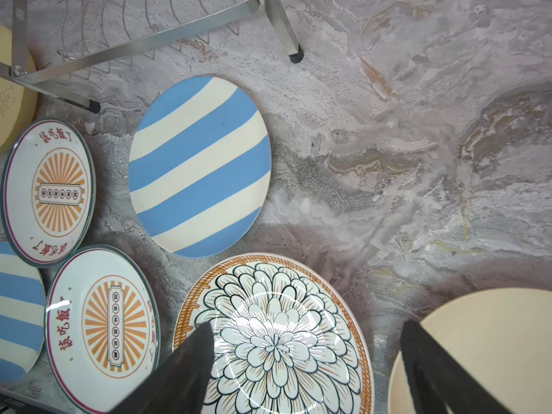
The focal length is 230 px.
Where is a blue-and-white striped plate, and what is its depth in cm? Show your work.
Pixel: (199, 153)
Edges: (199, 76), (199, 257)
Apparent size = 257 − 76 = 181 px
True size ≈ 20.5 cm
Depth = focal length × true size ÷ apparent size = 230 × 20.5 ÷ 181 = 26.0 cm
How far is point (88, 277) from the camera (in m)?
0.322
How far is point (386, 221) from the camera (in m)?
0.227
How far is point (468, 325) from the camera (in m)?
0.200
